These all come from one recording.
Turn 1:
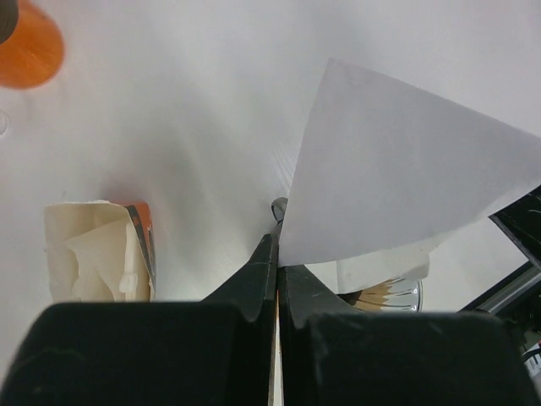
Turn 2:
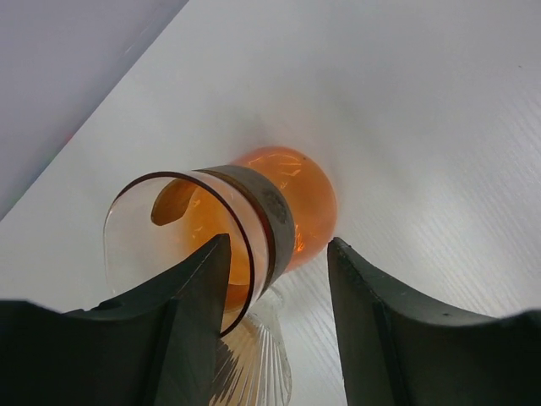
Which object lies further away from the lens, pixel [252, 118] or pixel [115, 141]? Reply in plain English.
Seen from the camera, of pixel [252, 118] and pixel [115, 141] the further one is pixel [115, 141].
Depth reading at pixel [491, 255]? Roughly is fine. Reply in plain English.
The camera sees pixel [491, 255] at a depth of 20 cm.
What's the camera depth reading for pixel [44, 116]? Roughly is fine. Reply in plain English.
The camera sees pixel [44, 116] at a depth of 28 cm.
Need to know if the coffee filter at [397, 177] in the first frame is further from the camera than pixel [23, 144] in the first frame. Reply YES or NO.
NO
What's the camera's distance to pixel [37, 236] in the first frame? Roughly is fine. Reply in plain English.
In camera coordinates, pixel [37, 236] in the first frame has a depth of 35 cm.
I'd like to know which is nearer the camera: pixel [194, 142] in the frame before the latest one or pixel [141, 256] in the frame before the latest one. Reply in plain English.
In the comparison between pixel [194, 142] in the frame before the latest one and pixel [141, 256] in the frame before the latest one, the closer to the camera is pixel [141, 256] in the frame before the latest one.
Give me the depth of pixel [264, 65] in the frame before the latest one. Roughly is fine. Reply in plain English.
The scene depth at pixel [264, 65] in the frame before the latest one is 40 cm.
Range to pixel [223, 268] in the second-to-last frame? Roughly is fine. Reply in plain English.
The distance from the camera to pixel [223, 268] in the second-to-last frame is 39 cm.
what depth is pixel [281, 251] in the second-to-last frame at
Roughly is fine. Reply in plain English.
The camera sees pixel [281, 251] in the second-to-last frame at a depth of 12 cm.
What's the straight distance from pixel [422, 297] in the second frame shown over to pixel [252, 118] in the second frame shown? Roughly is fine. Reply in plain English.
In the real scene, pixel [422, 297] in the second frame shown and pixel [252, 118] in the second frame shown are separated by 19 cm, point to point.
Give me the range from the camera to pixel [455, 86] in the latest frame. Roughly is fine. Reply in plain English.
The range from the camera to pixel [455, 86] in the latest frame is 20 cm.
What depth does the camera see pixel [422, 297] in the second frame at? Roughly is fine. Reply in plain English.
The distance from the camera to pixel [422, 297] in the second frame comes out to 8 cm.
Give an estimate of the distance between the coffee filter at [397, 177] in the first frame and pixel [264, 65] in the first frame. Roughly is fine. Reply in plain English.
The Euclidean distance from the coffee filter at [397, 177] in the first frame to pixel [264, 65] in the first frame measures 31 cm.
